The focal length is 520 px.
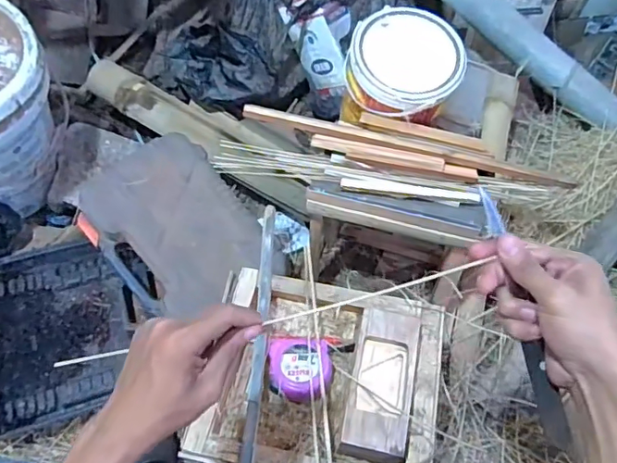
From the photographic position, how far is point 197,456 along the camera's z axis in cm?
61.2

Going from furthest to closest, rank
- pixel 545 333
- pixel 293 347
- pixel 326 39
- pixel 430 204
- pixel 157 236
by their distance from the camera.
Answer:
pixel 326 39 > pixel 157 236 > pixel 430 204 > pixel 293 347 > pixel 545 333

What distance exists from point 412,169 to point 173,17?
2.632 ft

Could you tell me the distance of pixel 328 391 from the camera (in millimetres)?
656

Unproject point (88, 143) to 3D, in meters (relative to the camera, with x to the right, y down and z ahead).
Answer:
(-0.443, -0.177, 1.060)

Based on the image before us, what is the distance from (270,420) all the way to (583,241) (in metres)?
0.661

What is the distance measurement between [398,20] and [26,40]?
0.594m

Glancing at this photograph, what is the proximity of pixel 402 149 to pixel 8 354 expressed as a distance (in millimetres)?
725

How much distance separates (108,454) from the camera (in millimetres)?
350

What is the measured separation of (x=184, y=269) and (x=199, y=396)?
519 millimetres

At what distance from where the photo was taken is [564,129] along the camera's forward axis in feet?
3.527

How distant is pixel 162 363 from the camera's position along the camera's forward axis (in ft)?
1.173

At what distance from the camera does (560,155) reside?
40.66 inches

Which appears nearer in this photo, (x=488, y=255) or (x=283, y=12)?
(x=488, y=255)

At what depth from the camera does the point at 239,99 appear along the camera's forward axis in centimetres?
103.0

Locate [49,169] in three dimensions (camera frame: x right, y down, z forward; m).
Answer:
(-0.506, -0.120, 1.031)

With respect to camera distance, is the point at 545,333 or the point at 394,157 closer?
the point at 545,333

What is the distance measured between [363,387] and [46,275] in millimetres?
650

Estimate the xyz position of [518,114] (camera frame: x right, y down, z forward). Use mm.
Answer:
(454, -252, 1121)

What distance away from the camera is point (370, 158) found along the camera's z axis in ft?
2.514

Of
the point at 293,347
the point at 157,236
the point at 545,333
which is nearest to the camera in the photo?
the point at 545,333

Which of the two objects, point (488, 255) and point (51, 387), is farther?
point (51, 387)

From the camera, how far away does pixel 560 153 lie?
1.036m
